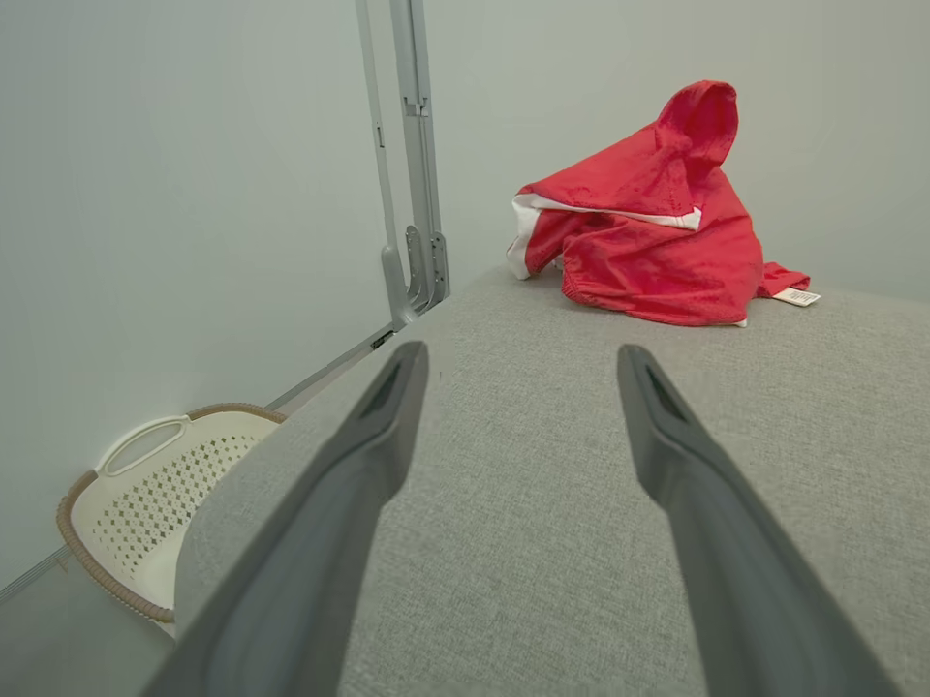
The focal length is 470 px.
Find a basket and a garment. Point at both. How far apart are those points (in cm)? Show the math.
Basket: at (129, 504), depth ≈ 60.2 cm
Garment: at (641, 219), depth ≈ 40.1 cm
Gap across the image ≈ 69.6 cm
Depth gap = 60.2 − 40.1 = 20.1 cm
Distance = √(gap across the image² + depth gap²) = √(69.6² + 20.1²) = 72.4 cm
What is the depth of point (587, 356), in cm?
36.1
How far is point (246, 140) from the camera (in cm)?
63.9
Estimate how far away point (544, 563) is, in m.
0.227
